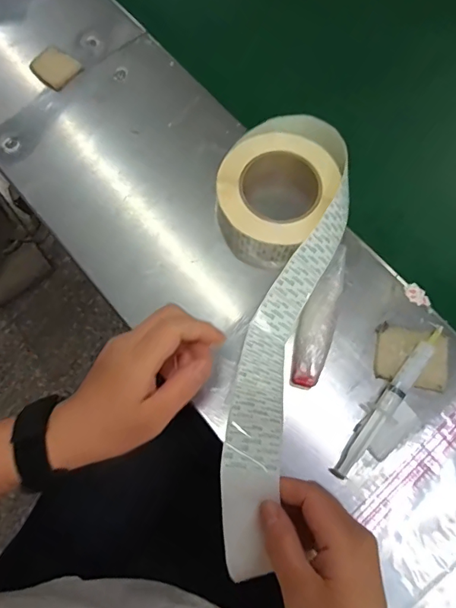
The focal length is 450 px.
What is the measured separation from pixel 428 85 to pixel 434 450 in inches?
25.48

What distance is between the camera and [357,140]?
33.36 inches

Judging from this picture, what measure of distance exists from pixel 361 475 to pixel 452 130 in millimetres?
639

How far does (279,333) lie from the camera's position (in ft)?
1.389

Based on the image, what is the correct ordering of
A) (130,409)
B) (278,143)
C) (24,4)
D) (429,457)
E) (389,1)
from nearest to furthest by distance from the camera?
(130,409)
(429,457)
(278,143)
(24,4)
(389,1)

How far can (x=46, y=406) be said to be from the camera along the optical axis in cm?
32.0

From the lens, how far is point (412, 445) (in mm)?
403

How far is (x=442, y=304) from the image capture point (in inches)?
29.72

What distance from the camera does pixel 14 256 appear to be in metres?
1.189

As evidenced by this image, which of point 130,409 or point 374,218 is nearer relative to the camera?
point 130,409

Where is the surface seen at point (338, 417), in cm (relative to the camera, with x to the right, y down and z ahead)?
(10.3, 10.6, 42.3)

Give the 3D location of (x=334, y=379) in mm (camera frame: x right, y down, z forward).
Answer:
(102, 72, 433)

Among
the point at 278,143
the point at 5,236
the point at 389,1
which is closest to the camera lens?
the point at 278,143

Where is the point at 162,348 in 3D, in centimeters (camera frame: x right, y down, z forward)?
(-4.3, 2.9, 29.4)

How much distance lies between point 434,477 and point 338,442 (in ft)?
0.278

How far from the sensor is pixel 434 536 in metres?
0.385

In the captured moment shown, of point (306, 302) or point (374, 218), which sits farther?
point (374, 218)

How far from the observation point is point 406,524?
1.268 feet

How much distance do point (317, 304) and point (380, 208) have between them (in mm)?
493

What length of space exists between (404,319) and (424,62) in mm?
563

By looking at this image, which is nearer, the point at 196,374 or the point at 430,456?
the point at 196,374

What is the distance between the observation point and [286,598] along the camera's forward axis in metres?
0.263

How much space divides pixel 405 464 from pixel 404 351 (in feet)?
0.333
